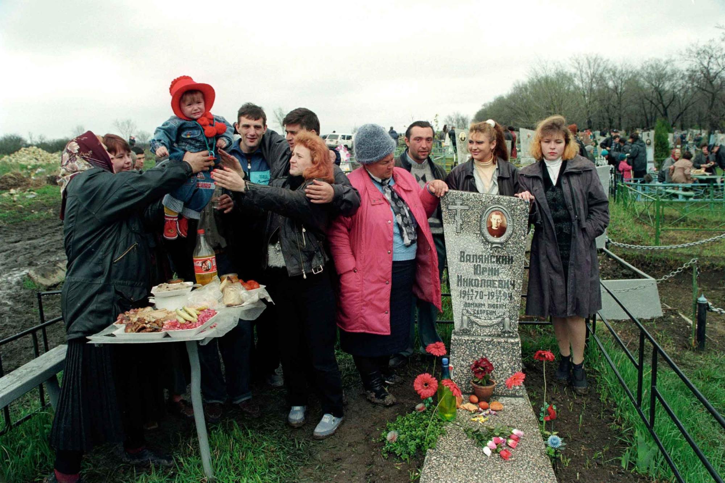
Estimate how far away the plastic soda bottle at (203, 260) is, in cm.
316.0
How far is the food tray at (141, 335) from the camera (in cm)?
252.3
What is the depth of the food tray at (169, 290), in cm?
284.2
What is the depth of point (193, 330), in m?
2.533
